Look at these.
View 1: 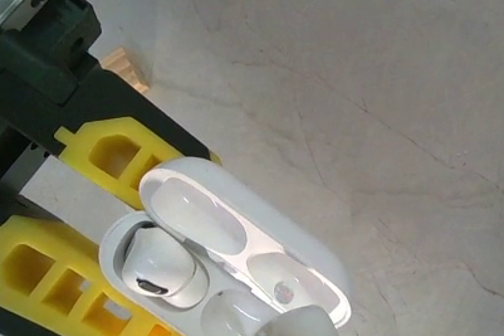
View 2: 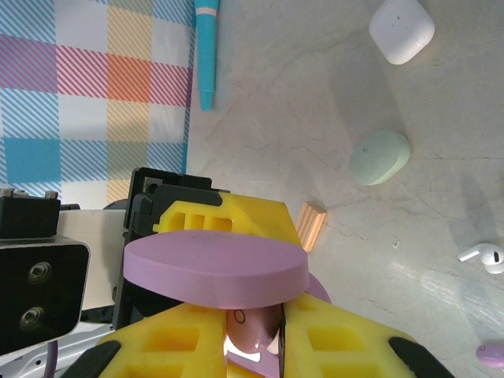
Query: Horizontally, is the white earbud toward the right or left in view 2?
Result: Right
